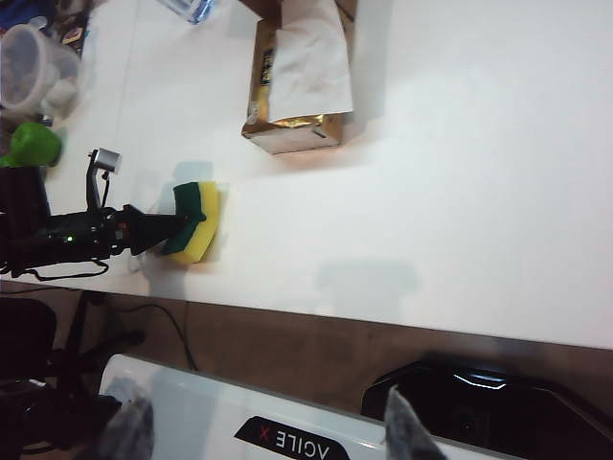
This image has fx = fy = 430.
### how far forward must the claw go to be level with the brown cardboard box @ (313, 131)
35.2cm

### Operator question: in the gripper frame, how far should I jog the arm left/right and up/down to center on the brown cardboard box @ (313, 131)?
right by 0.3cm, then down by 6.1cm

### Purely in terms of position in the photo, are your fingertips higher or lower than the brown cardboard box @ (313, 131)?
lower

